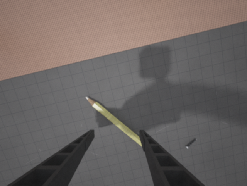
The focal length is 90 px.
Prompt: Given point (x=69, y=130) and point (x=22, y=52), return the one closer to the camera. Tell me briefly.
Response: Point (x=69, y=130).

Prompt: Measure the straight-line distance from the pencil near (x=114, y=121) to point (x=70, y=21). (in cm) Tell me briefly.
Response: roughly 97 cm

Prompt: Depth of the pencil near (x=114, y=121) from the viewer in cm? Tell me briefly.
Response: 14 cm, roughly.

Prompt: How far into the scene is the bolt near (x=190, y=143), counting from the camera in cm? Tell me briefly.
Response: Around 15 cm.

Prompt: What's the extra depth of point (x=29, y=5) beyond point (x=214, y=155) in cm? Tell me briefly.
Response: Something like 56 cm.

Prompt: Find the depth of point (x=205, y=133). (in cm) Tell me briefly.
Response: Approximately 15 cm.

